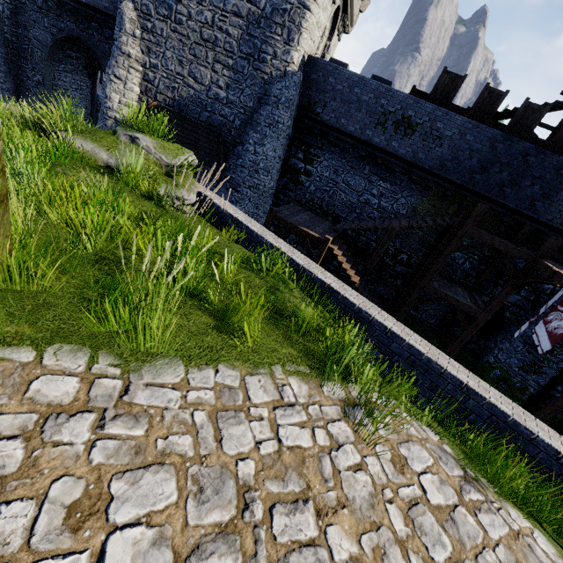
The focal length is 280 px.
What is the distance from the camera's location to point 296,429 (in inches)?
111

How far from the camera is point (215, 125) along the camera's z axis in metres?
15.9

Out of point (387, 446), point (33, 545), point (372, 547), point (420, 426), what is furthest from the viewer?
point (420, 426)

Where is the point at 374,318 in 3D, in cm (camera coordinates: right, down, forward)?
(183, 72, 555)

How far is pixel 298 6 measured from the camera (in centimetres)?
1291

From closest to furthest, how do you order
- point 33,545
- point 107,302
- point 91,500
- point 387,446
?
point 33,545, point 91,500, point 107,302, point 387,446

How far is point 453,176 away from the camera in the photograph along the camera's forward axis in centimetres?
1429

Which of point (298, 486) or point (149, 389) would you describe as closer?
point (298, 486)

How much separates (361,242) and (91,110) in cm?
2553

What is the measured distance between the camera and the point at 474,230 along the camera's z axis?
12.1m

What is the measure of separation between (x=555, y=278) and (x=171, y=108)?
19.6 m

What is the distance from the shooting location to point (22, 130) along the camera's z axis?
5.96m

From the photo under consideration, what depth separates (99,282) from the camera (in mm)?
3172

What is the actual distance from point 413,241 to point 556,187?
635 centimetres

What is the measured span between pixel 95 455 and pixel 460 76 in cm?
1897

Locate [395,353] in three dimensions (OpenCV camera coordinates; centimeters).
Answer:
(221, 139, 545)

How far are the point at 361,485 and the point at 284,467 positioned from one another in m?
0.76

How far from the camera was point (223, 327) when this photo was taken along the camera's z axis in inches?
142

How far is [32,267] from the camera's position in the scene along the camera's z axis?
9.36ft

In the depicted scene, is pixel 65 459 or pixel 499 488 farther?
pixel 499 488

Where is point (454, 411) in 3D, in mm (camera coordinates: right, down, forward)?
(3090, 2319, 5031)

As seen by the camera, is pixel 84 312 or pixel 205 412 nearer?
pixel 205 412

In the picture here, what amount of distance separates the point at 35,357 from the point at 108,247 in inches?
80.0
